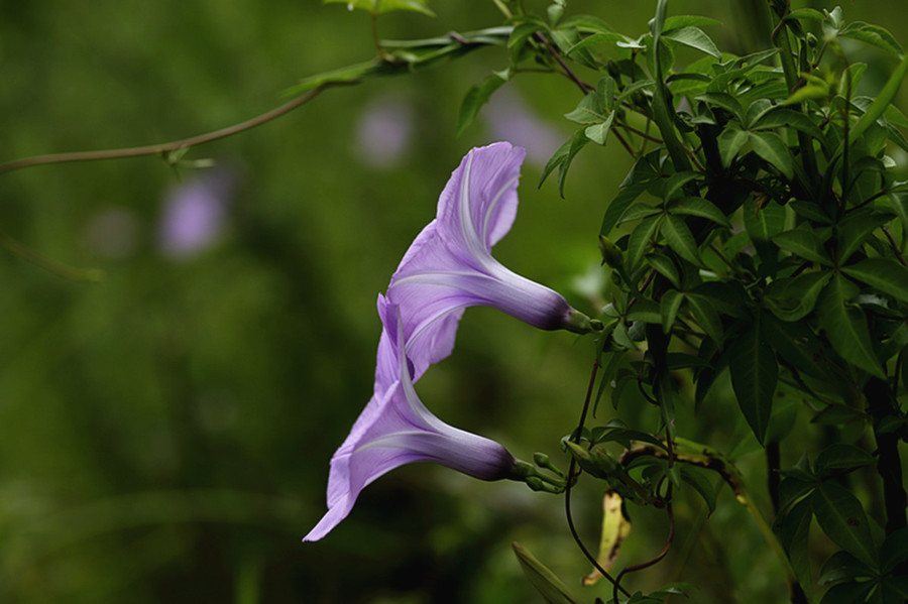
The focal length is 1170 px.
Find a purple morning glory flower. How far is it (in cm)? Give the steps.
Location: (402, 434)
Edge pixels: (309, 540), (424, 405)
Apparent size = √((424 - 309)² + (540 - 405)²) = 177 px
Physical size ≈ 4.4 cm
Distance from the camera = focal length · physical size / apparent size = 1170 · 4.4 / 177 = 29.1 cm
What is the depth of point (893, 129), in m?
0.260
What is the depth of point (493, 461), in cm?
29.1
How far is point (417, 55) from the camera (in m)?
0.361
